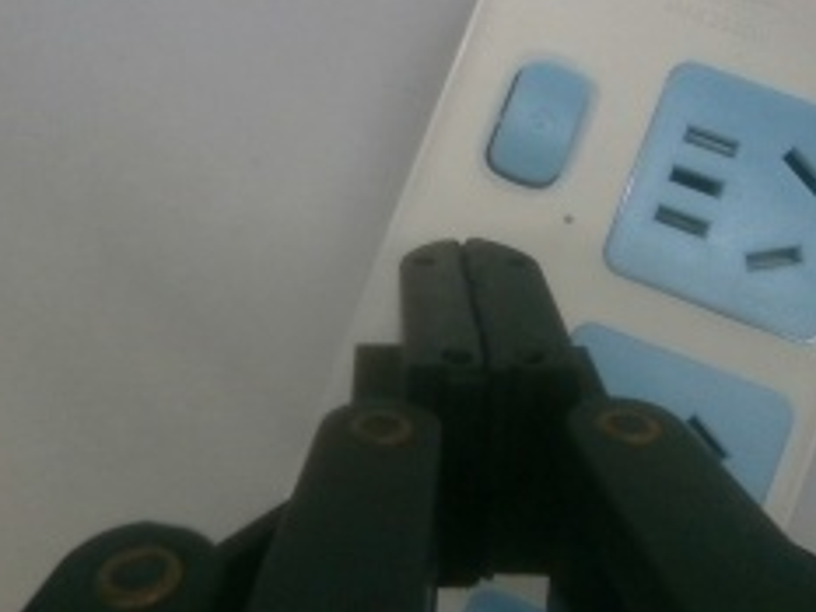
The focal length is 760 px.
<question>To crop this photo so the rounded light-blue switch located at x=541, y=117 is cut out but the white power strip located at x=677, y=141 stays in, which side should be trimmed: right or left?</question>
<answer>Left</answer>
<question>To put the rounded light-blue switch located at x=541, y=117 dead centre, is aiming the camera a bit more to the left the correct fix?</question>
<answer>No</answer>
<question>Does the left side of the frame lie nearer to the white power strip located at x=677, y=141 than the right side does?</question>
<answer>No</answer>
